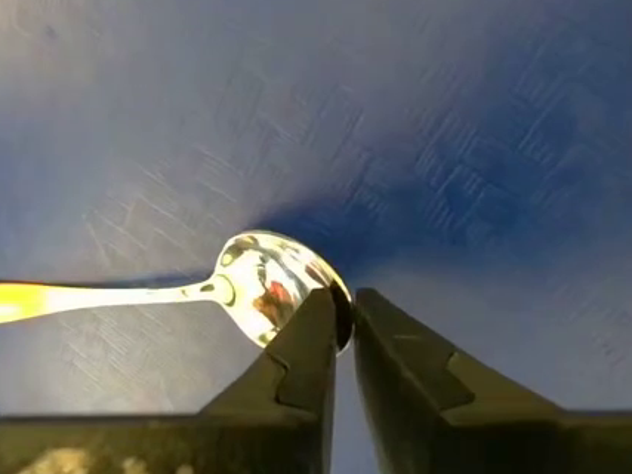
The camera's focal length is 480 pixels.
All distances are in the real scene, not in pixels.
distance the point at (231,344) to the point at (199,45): 7.5 centimeters
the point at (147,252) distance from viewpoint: 13.2 centimeters
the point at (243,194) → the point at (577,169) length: 7.0 centimeters
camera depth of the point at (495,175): 9.3 centimeters
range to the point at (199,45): 10.7 centimeters
